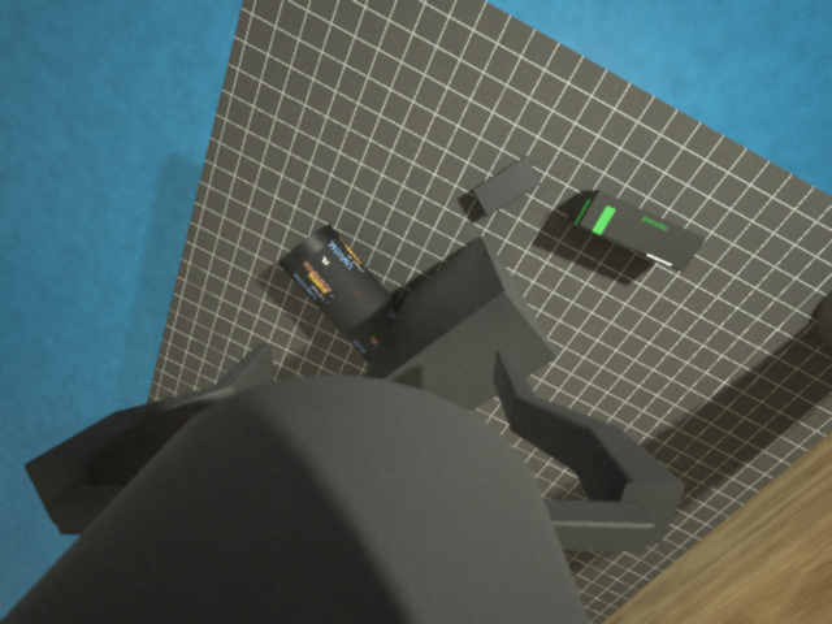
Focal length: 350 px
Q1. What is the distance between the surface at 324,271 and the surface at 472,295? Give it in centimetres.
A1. 18

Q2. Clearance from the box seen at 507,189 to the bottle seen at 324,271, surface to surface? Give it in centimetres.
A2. 12

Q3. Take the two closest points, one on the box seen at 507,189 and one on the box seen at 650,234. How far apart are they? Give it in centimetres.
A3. 4

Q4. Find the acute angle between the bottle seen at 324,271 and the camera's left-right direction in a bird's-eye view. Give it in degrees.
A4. 50

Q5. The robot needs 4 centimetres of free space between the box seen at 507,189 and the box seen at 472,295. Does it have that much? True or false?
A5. false

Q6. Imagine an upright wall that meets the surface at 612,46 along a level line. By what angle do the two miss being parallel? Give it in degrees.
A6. 90

